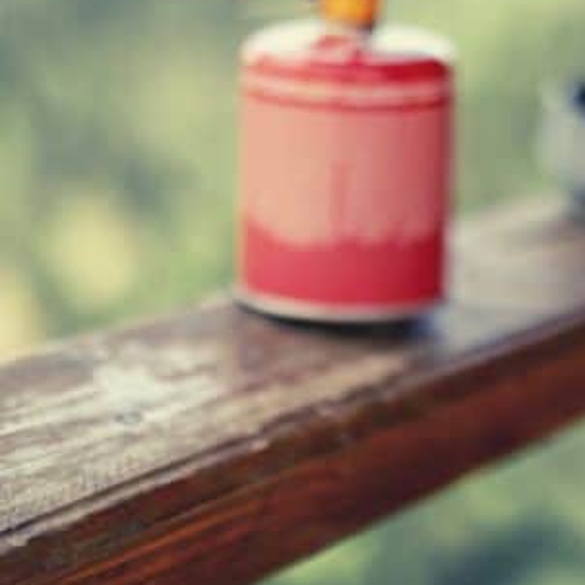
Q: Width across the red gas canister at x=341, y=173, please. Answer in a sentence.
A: The width across the red gas canister at x=341, y=173 works out to 0.10m.
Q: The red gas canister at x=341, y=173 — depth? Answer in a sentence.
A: From the viewpoint of this photo, the red gas canister at x=341, y=173 is 1.38m away.
